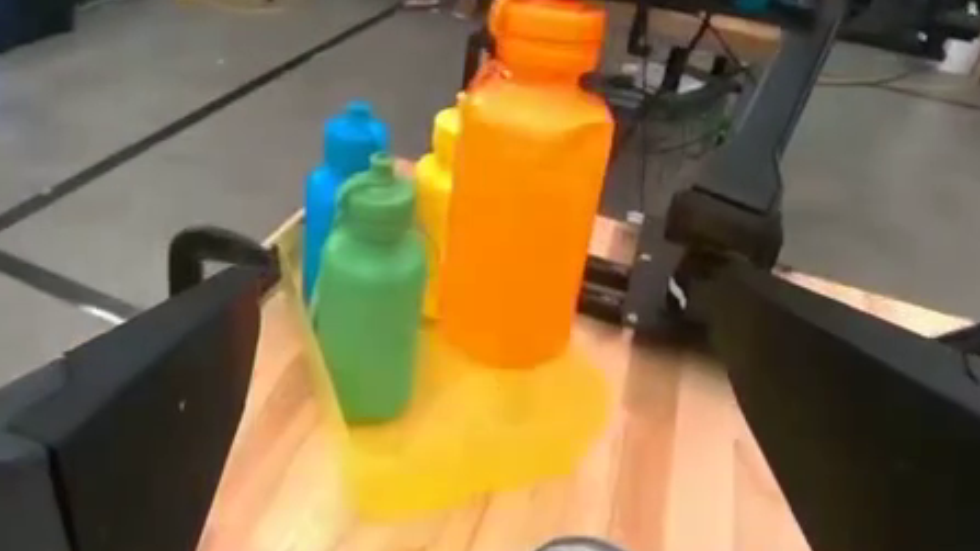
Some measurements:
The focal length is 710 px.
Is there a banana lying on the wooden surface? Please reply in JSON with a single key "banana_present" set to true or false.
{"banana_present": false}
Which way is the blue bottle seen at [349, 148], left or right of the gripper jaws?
The answer is left.
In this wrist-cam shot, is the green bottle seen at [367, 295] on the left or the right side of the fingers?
Left!
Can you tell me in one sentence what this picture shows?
Several brightly coloured bottles stand together on a wooden tabletop, seen between the dark jaws of a gripper, with a grey floor and some cables in the background.
